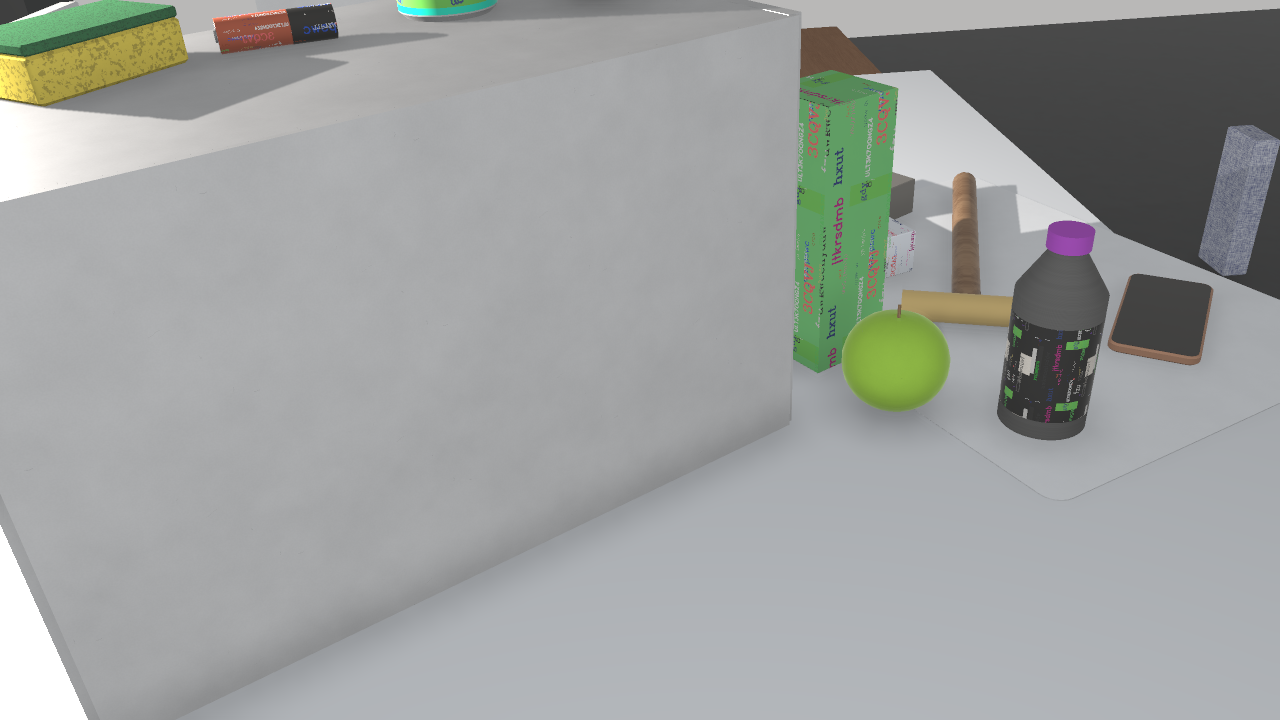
the bottle located at (1054, 338) ↔ the hammer located at (963, 271) distance (m) = 0.24
further back: the phone located at (1162, 319) or point (961, 542) = phone located at (1162, 319)
distance the sponge located at (86, 49) to the phone located at (1162, 319) (m) = 0.82
camera proximity point (283, 631) vs the hammer located at (963, 271) = point (283, 631)
direct distance point (1078, 529)–point (207, 39) (m) = 0.64
